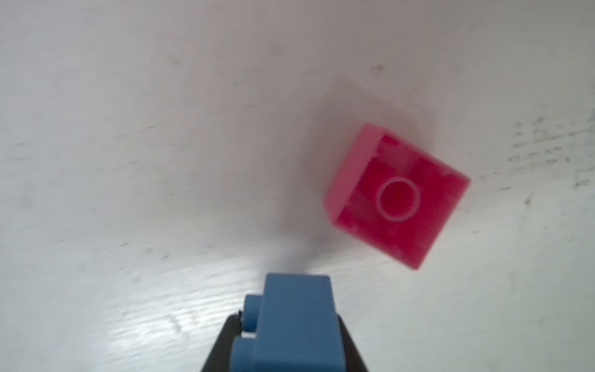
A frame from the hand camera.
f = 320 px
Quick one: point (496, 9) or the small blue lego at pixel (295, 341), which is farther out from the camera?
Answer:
point (496, 9)
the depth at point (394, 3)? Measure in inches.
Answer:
4.2
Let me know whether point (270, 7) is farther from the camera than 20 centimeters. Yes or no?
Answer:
No.
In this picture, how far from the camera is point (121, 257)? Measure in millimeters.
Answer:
122
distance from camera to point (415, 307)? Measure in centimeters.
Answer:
13.6
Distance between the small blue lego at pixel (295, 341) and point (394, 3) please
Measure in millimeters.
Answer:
102
